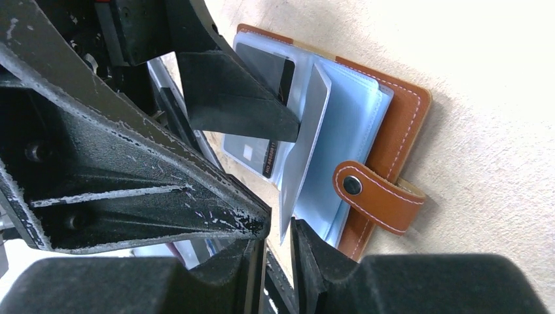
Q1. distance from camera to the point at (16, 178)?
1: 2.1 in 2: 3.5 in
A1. 2

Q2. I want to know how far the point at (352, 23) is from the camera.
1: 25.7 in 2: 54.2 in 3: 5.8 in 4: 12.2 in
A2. 3

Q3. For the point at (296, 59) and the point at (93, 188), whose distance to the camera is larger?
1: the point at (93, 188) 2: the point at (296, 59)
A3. 2

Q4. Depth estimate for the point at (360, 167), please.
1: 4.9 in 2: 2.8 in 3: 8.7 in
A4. 1

